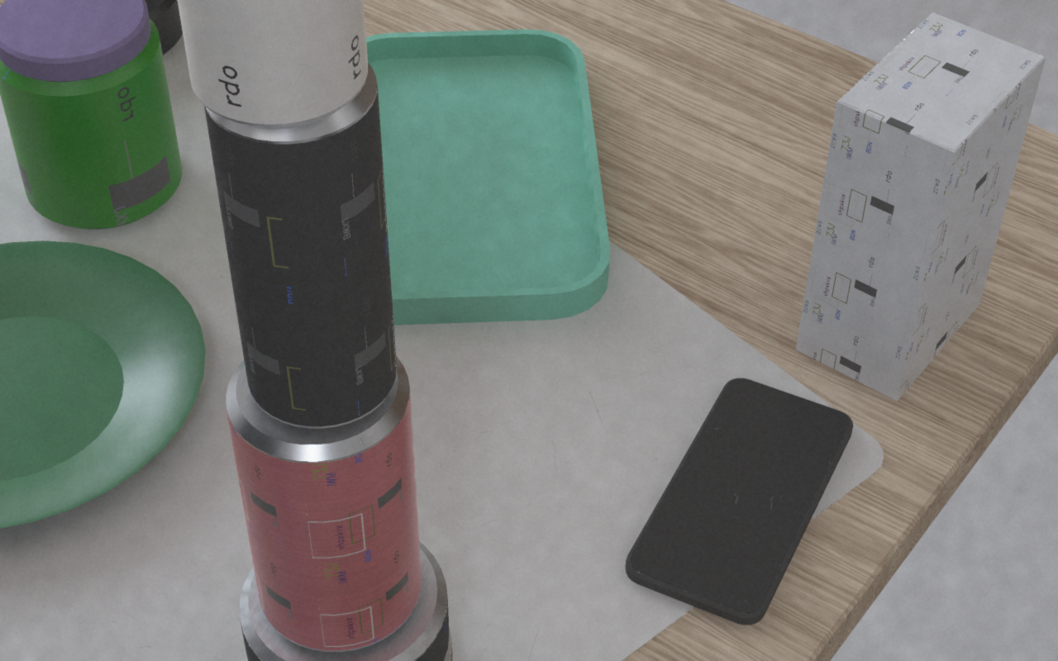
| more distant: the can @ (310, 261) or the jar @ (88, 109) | the jar |
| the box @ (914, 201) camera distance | 789 millimeters |
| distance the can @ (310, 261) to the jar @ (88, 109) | 406 millimeters |
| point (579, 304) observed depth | 911 millimeters |
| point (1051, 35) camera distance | 2422 millimeters |
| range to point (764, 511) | 809 millimeters |
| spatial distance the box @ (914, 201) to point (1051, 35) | 1764 millimeters |
